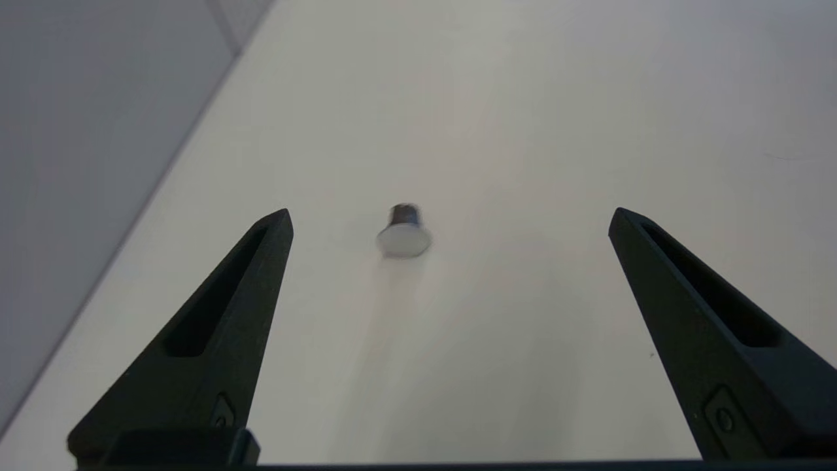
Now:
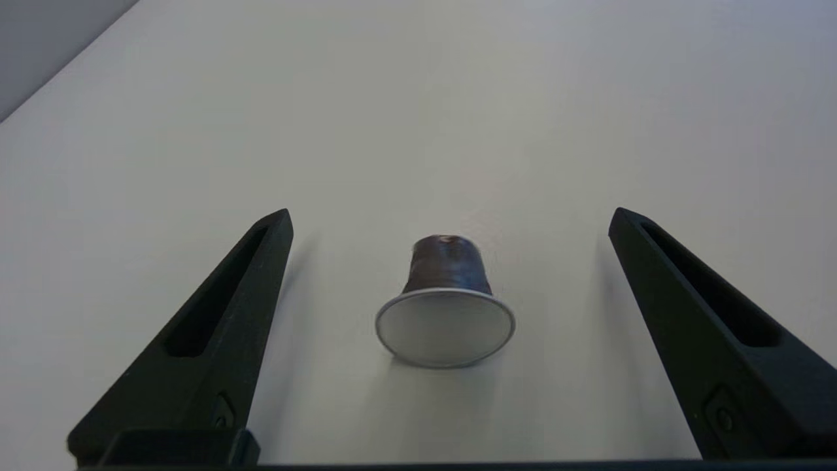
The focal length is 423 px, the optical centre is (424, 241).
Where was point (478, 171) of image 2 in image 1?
[419, 170]
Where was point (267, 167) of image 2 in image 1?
[311, 170]
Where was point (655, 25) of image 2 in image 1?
[521, 75]
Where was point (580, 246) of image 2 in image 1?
[466, 207]
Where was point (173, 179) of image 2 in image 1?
[262, 179]
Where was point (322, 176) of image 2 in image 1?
[340, 175]
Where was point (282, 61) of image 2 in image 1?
[308, 104]
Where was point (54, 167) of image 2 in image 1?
[196, 174]
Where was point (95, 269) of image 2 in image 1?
[235, 227]
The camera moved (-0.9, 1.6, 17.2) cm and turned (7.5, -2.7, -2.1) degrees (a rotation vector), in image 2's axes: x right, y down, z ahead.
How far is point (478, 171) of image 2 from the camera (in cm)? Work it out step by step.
In image 1: (419, 170)
Lens distortion: small
Without the rotation = (419, 170) rotated by (-7.5, 2.7, 2.1) degrees = (440, 226)
Disparity in y = 226 - 171 = 55 px
Pixels from centre = 226 - 241 = -15 px
Depth = (focal length * move down - pixels from centre * move ahead) / disparity = (423 * 1.6 - (-15) * 17.2) / 55 = (676.8 - (-258)) / 55 = 934.8 / 55 = 17.0 cm
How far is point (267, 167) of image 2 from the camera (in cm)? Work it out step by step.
In image 1: (311, 170)
Lens distortion: small
Without the rotation = (311, 170) rotated by (-7.5, 2.7, 2.1) degrees = (335, 223)
Disparity in x = 335 - 267 = 68 px
Pixels from centre = 335 - 424 = -89 px
Depth = (focal length * move right - pixels from centre * move ahead) / disparity = (423 * (-0.9) - (-89) * 17.2) / 68 = (-380.7 - (-1530.8)) / 68 = 1150.1 / 68 = 16.9 cm
